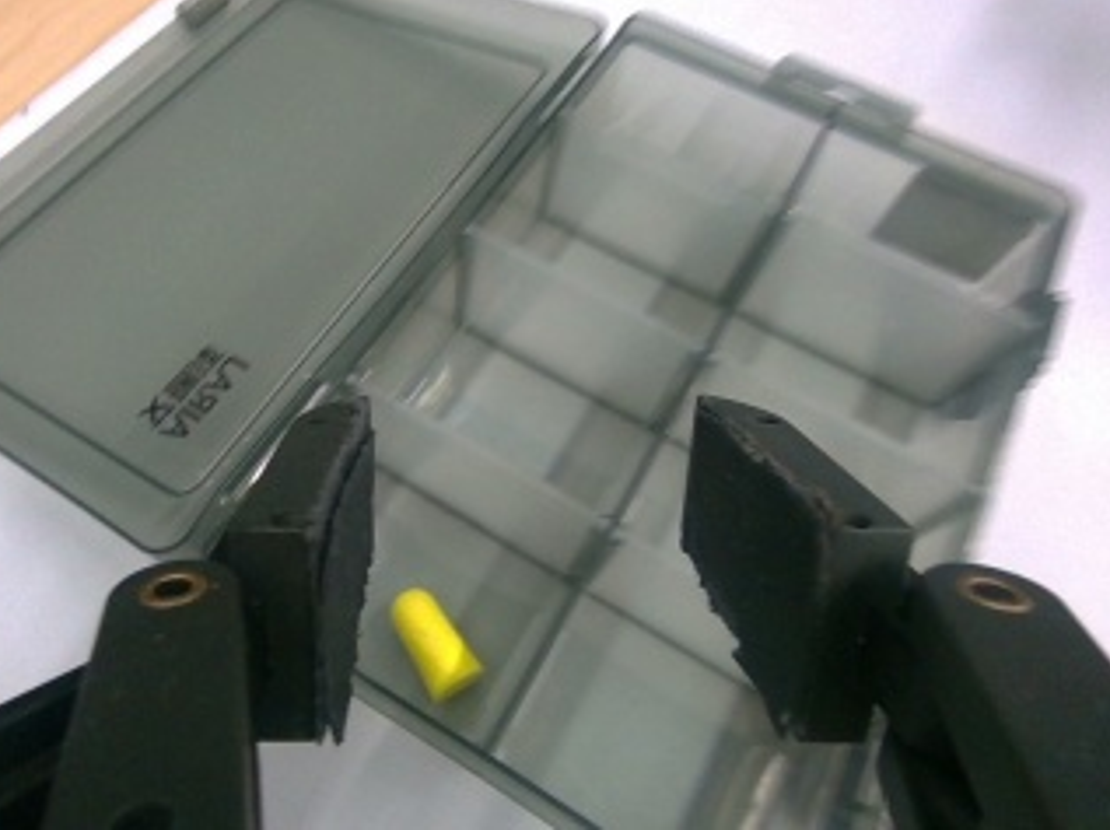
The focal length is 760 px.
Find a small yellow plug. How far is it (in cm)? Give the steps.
Position in the image: (442, 656)
Endpoints: (410, 589), (460, 689)
Size in the image = sqrt((460 - 410)**2 + (689 - 589)**2) = 112 px
True size ~ 2.5 cm
Depth = focal length * true size / size in the image = 760 * 2.5 / 112 = 17.0 cm
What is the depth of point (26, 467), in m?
0.184
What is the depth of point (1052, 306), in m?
0.186
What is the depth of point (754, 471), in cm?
8.6
